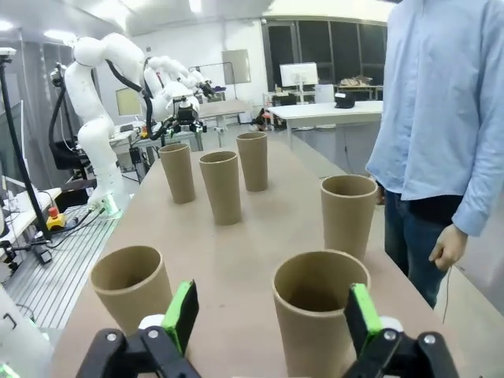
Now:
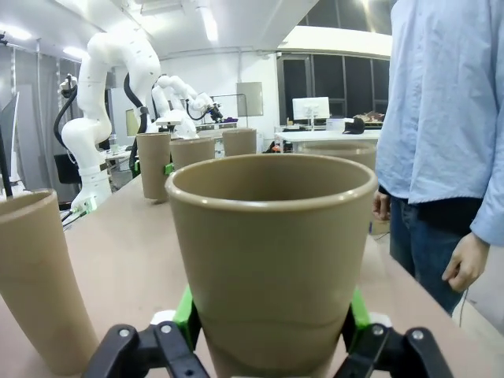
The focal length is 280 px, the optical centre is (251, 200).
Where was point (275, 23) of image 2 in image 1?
out of view
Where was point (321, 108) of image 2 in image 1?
[309, 74]
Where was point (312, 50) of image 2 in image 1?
[297, 17]
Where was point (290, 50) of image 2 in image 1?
[275, 16]
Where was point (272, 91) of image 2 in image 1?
[258, 58]
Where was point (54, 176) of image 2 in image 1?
[49, 161]
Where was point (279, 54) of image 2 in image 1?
[264, 21]
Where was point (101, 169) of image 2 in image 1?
[117, 166]
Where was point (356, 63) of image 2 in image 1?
[342, 28]
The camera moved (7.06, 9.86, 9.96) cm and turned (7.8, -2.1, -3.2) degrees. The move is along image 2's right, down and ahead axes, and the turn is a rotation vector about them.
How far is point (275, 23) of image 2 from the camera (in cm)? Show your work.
In image 1: out of view, so can't triangulate
Depth ~ 407.1 cm
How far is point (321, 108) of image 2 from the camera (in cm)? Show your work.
In image 1: (309, 74)
Lens distortion: too large to triangulate
Depth ~ 515.2 cm
